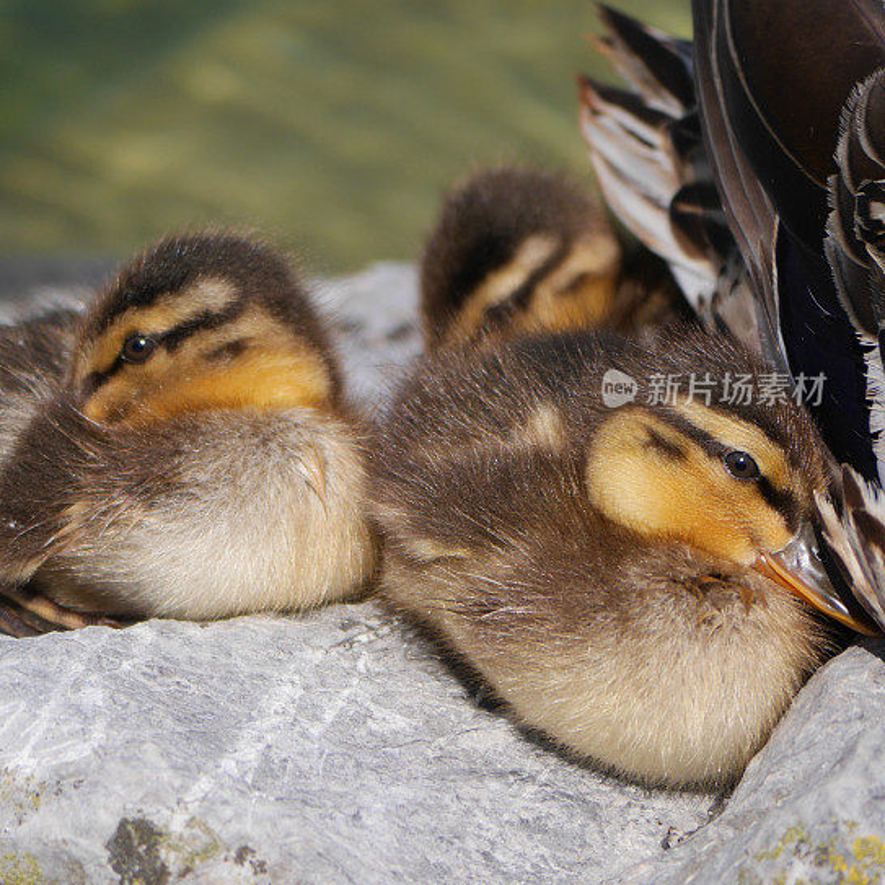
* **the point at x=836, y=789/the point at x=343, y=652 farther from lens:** The point at x=343, y=652.
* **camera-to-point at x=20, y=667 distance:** 0.404 meters.
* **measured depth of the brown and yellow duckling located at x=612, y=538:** 0.406 meters.
